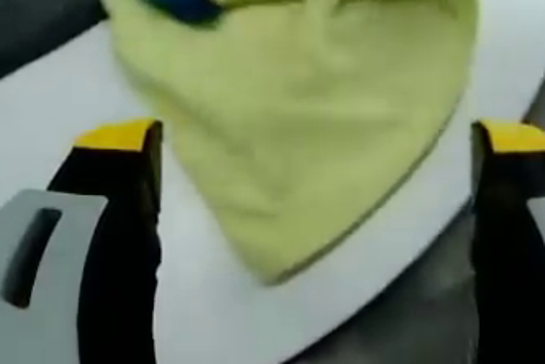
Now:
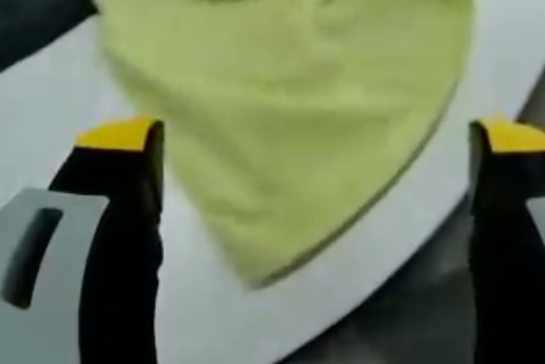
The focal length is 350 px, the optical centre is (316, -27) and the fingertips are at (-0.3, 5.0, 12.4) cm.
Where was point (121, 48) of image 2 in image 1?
[132, 52]
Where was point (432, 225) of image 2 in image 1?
[438, 227]
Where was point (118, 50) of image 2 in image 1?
[129, 54]
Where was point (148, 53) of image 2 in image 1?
[158, 58]
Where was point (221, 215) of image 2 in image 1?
[233, 216]
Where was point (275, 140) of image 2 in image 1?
[285, 144]
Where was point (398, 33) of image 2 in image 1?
[404, 41]
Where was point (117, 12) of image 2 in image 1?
[127, 17]
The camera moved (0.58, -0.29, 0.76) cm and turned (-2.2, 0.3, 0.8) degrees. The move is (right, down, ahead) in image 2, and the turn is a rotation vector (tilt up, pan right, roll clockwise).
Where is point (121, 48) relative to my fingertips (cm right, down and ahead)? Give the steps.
Match in image 1: (132, 52)
Lens distortion: too large to triangulate
Estimated depth ≈ 22.3 cm
Right of the camera ≈ -14.2 cm
Down from the camera ≈ 5.5 cm
Offset = (right, down, depth) − fingertips = (-14.2, 5.5, 22.3) − (-0.3, 5.0, 12.4) = (-13.9, 0.5, 9.9) cm
Between the fingers? no
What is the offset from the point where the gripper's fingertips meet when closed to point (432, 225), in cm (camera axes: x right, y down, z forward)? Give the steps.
Match in image 1: (438, 227)
Lens distortion: too large to triangulate
Estimated depth ≈ 15.6 cm
Right of the camera ≈ 6.8 cm
Down from the camera ≈ 14.7 cm
Offset = (right, down, depth) − fingertips = (6.8, 14.7, 15.6) − (-0.3, 5.0, 12.4) = (7.1, 9.7, 3.2) cm
Between the fingers? no
